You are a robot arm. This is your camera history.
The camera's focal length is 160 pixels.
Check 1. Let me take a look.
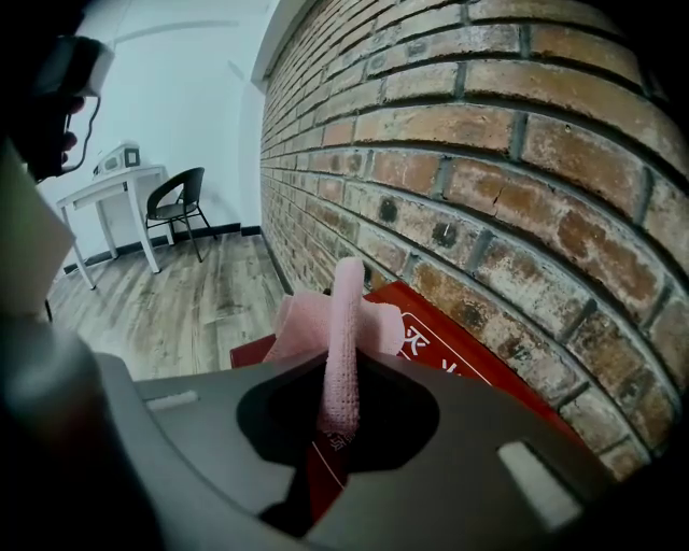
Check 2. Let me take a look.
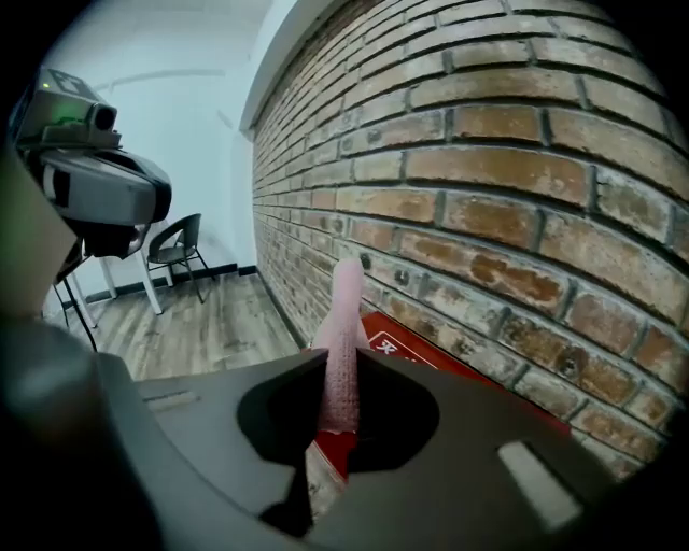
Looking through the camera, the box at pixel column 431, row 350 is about 20.1cm away.
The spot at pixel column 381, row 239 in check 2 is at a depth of 28.2cm.
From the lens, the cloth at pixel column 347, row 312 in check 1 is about 10.3cm away.
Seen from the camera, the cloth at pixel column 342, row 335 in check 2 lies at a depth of 9.6cm.
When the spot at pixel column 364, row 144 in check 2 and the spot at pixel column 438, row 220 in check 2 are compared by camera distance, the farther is the spot at pixel column 364, row 144 in check 2.
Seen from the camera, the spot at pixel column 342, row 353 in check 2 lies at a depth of 8.6cm.
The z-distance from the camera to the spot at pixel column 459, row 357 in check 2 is 19.6cm.
